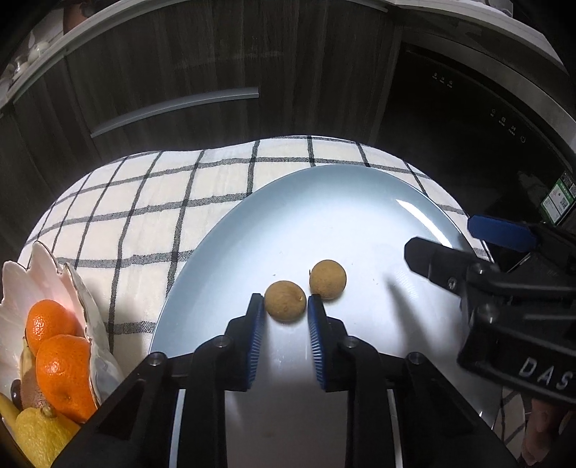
Which object, the point at (411, 215) or the point at (428, 87), has more distance to the camera? Answer in a sentence.
The more distant is the point at (428, 87).
Which object, the point at (271, 423) or the point at (138, 103), has more distance to the camera? Answer in a sentence.
The more distant is the point at (138, 103).
Which object, the point at (293, 234) or the point at (157, 131), has more distance to the camera? Answer in a sentence.
The more distant is the point at (157, 131).
Please give distance of the point at (157, 131) from the point at (428, 87). Tell me briefly.
About 78.7 centimetres.
Work out how far the point at (127, 346) is from the camera's viewpoint. Tell me briefly.
Roughly 11.1 centimetres from the viewpoint.
